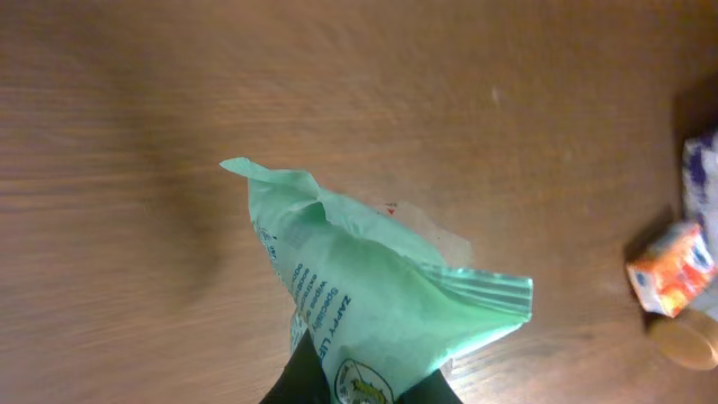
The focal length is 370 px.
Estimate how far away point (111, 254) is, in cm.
17.2
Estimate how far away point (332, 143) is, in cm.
20.7
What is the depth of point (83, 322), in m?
0.171
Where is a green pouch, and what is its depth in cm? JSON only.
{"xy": [370, 282], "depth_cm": 7.7}
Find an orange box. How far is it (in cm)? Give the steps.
Location: (672, 269)
Edge pixels: (639, 300), (705, 243)
Apparent span = √((705 − 639)² + (300 − 243)²) = 87 px
Real span ≈ 7.5 cm
Depth = focal length × real span / apparent span = 370 × 7.5 / 87 = 31.9 cm
